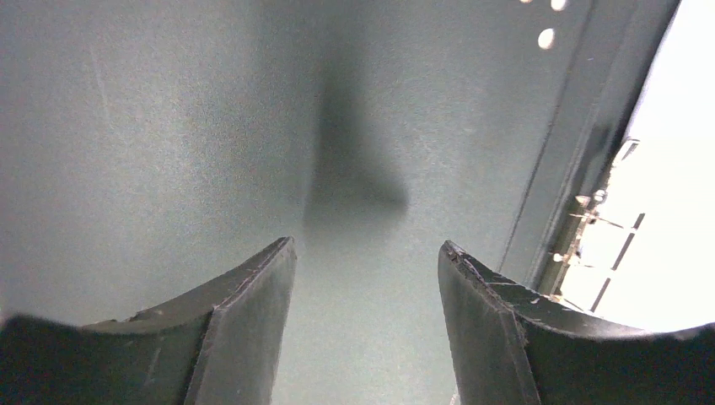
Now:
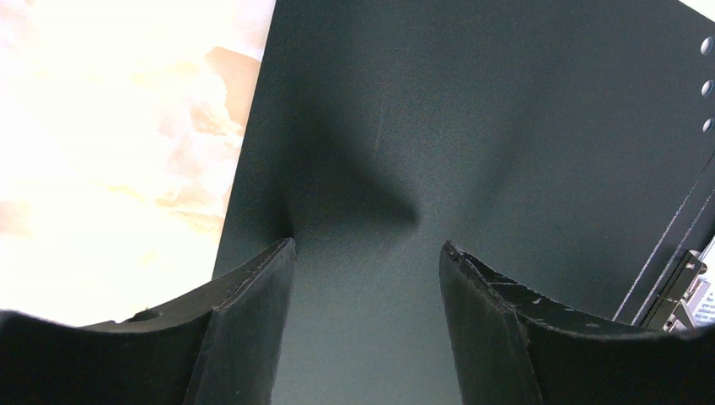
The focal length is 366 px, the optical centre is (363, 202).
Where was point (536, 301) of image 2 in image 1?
on the gripper
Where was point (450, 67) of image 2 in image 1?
[349, 24]
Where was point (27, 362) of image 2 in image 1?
on the gripper
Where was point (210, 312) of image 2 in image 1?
on the gripper
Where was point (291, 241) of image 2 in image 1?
on the gripper
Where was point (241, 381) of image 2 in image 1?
on the gripper
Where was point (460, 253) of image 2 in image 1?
on the gripper
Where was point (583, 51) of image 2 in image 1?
out of view
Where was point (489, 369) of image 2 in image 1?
on the gripper
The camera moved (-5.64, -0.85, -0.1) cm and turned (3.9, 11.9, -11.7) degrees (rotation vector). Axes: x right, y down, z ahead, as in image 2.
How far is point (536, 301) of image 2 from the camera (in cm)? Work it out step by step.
Match in image 1: it moves with the camera, so can't triangulate
Estimated depth ≈ 8.5 cm
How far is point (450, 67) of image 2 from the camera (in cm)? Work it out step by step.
Match in image 1: (349, 24)
Lens distortion: small
Without the rotation = (349, 24) rotated by (-3.9, -11.9, 11.7) degrees = (307, 44)
Parallax in x = 307 - 450 = -143 px
Pixels from centre = 307 - 363 = -56 px
Depth = (focal length × move right - pixels from centre × move ahead) / parallax = (366 × (-5.64) - (-56) × (-0.1)) / (-143) = (-2064.24 - 5.6) / (-143) = -2069.84 / (-143) = 14.5 cm
